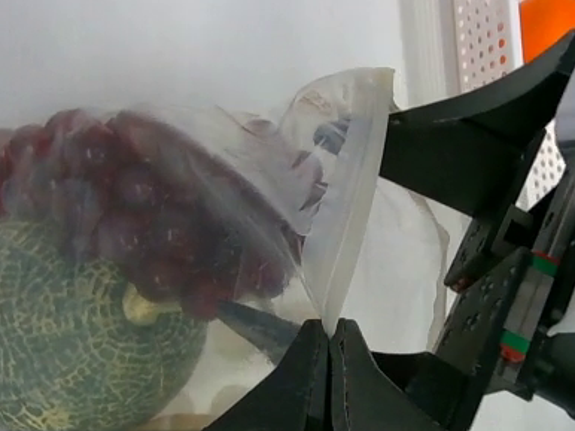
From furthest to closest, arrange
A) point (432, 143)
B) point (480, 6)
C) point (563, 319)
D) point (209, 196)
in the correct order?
1. point (480, 6)
2. point (209, 196)
3. point (432, 143)
4. point (563, 319)

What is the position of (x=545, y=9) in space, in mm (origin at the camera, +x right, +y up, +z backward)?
(192, 153, -430)

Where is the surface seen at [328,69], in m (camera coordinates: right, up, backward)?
(0.030, 0.106, -0.432)

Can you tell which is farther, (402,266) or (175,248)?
(402,266)

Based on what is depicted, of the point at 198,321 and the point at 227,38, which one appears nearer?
the point at 198,321

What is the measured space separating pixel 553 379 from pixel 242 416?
0.419ft

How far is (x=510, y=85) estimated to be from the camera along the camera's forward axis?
19.7 centimetres

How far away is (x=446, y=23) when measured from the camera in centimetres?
48.2

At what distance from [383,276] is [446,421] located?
30.8 centimetres

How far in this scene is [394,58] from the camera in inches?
18.01

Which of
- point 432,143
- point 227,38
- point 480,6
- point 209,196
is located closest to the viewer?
point 432,143

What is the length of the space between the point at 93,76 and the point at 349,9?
0.195m

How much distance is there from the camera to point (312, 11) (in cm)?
42.9

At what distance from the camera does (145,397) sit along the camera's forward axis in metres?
0.261

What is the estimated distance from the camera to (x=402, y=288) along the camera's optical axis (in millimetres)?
448

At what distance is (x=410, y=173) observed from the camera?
250mm

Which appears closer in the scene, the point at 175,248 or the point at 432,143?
the point at 432,143

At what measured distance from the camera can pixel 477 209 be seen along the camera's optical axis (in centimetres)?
24.9

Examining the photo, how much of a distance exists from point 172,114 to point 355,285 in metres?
0.177

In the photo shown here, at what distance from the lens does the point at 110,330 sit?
250 mm

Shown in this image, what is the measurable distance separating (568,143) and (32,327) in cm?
21.9

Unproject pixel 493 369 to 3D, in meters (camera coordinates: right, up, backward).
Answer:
(0.052, -0.038, -0.140)

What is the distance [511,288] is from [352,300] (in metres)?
0.286
